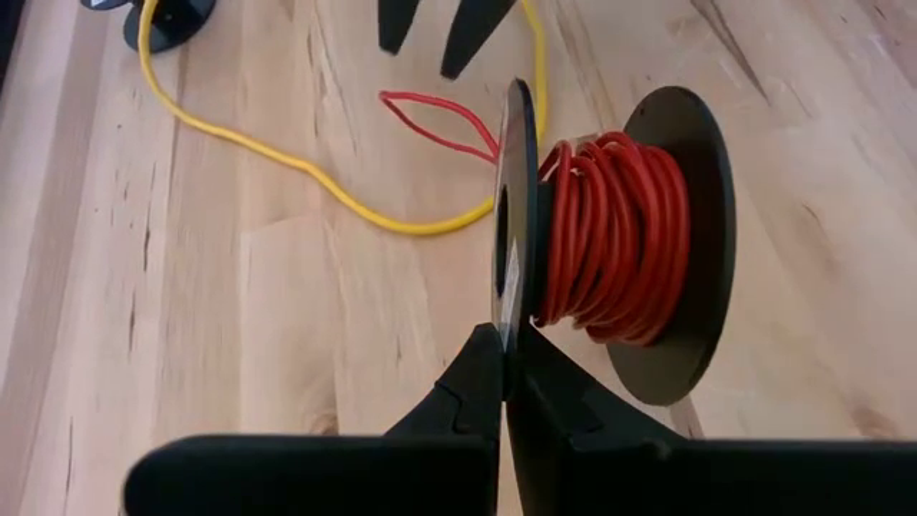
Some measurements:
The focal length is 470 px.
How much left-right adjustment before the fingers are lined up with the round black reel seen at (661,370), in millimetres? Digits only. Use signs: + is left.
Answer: -31
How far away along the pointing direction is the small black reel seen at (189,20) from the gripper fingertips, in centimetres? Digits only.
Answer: 22.6
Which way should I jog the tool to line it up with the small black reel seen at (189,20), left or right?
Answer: left
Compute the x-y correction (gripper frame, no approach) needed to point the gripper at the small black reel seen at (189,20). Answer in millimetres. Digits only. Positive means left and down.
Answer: [182, -100]
